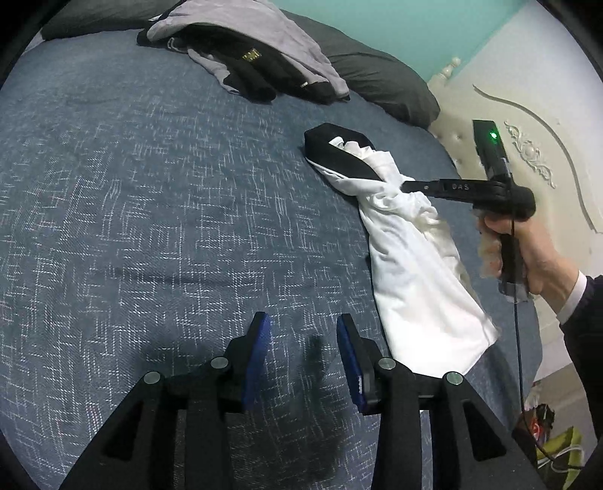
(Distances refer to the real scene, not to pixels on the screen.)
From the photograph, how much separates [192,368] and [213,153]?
173 mm

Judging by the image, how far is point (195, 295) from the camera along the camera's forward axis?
0.407 feet

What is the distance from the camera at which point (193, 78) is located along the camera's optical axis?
246 millimetres

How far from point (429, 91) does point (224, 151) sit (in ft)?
3.772

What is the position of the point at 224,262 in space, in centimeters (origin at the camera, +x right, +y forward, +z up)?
(-4.9, 14.3, -0.5)

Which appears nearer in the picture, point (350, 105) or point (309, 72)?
point (309, 72)

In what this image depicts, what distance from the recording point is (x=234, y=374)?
0.070 meters

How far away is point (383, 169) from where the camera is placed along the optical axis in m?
0.279

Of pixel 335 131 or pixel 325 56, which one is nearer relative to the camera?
pixel 335 131

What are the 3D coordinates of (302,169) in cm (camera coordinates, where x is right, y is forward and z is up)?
(0.1, 23.9, 9.3)

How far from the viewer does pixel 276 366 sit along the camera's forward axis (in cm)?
13.1

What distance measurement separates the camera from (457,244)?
16.65 inches

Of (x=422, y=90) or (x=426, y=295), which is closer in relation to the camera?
(x=426, y=295)

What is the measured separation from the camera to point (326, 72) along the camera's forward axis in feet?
1.511

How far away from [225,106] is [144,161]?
0.500 feet

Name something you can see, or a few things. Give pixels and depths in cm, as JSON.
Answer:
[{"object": "bed", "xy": [158, 211], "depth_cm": 13.2}]

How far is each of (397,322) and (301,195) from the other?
146 mm

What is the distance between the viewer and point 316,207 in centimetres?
21.7
